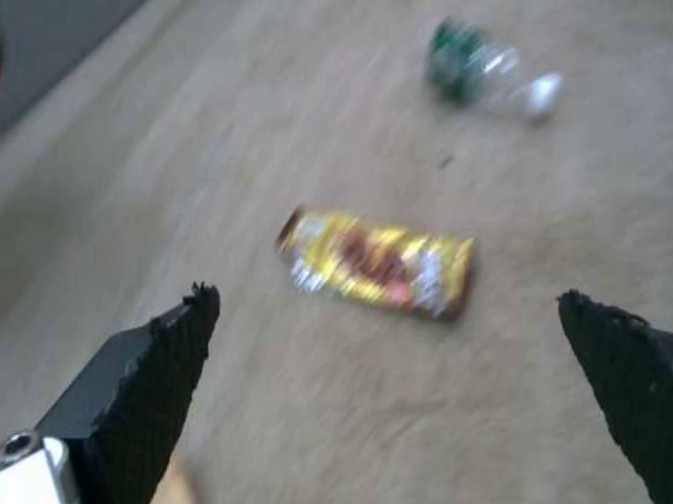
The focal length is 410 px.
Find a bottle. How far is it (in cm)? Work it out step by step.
Pixel: (491, 70)
Edge pixels: (426, 51), (557, 98)
Span in the image = √((557 − 426)² + (98 − 51)²) = 139 px
Actual span ≈ 15.7 cm
Depth = focal length × actual span / span in the image = 410 × 15.7 / 139 = 46.3 cm
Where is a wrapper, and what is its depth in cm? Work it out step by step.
Pixel: (379, 262)
Edge pixels: (276, 242), (470, 283)
Span in the image = √((470 − 276)² + (283 − 242)²) = 198 px
Actual span ≈ 21.5 cm
Depth = focal length × actual span / span in the image = 410 × 21.5 / 198 = 44.5 cm
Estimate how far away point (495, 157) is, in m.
0.460
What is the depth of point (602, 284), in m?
0.354
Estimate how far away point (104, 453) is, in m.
0.069
